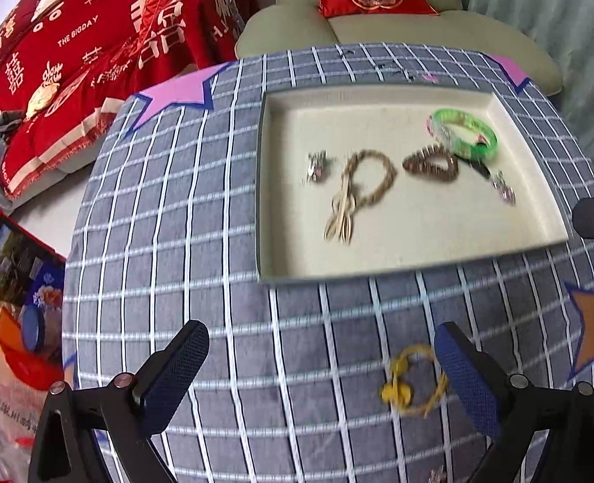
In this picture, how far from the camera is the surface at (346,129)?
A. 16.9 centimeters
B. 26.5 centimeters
B. 26.5 centimeters
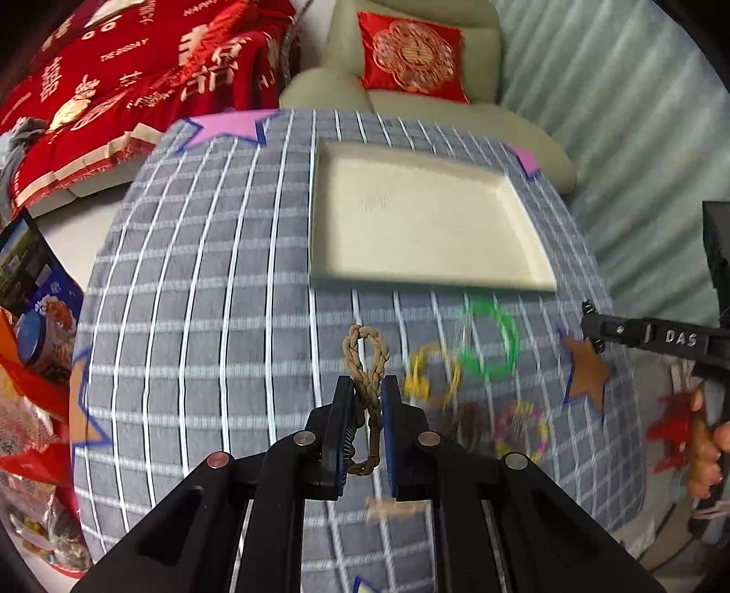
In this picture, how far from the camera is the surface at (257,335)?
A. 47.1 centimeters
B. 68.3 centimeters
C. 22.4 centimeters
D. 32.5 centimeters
C. 22.4 centimeters
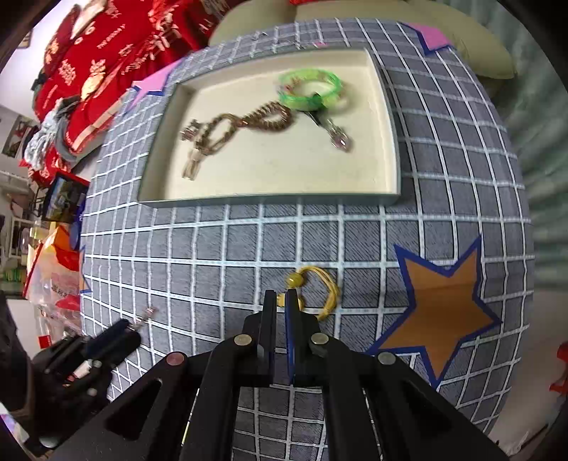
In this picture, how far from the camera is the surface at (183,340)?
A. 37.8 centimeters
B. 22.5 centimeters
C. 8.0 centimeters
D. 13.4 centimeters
B. 22.5 centimeters
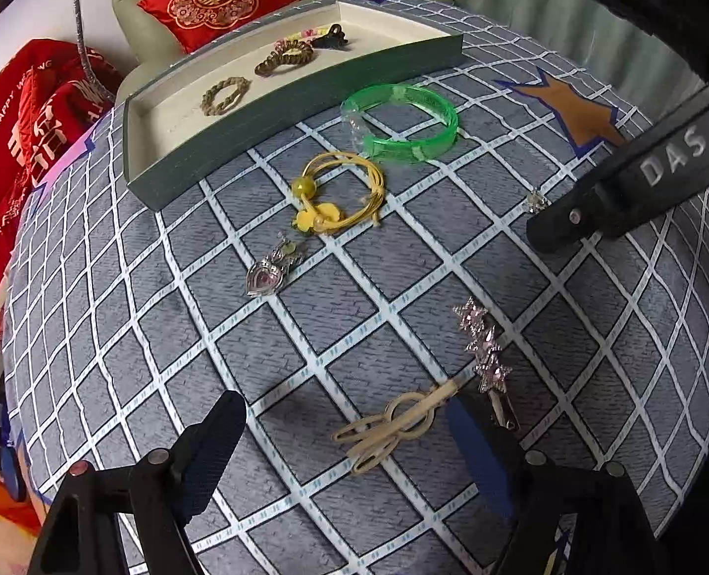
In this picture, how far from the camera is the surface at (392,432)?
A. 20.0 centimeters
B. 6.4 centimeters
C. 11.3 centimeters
C. 11.3 centimeters
